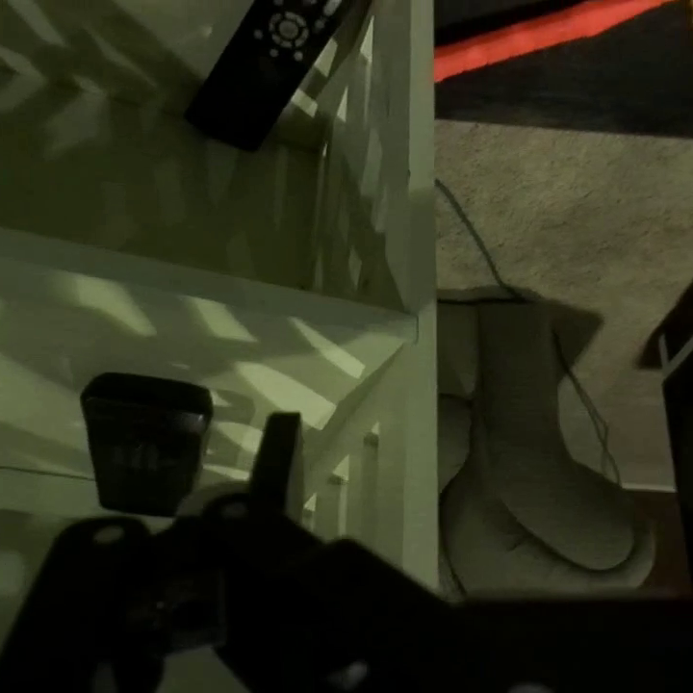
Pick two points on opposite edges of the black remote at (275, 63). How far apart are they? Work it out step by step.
True size ≈ 5.5 cm
Opposite edges: (233, 35), (301, 81)
Size in the image = √((301 - 233)² + (81 - 35)²) = 82 px
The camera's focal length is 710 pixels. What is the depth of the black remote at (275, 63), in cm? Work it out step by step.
Depth = focal length × true size / size in the image = 710 × 5.5 / 82 = 47.6 cm
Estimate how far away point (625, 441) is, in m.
2.279
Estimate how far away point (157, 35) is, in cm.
51.0
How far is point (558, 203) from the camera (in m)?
1.338
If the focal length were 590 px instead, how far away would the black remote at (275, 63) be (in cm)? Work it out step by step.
Depth = focal length × true size / size in the image = 590 × 5.5 / 82 = 39.6 cm
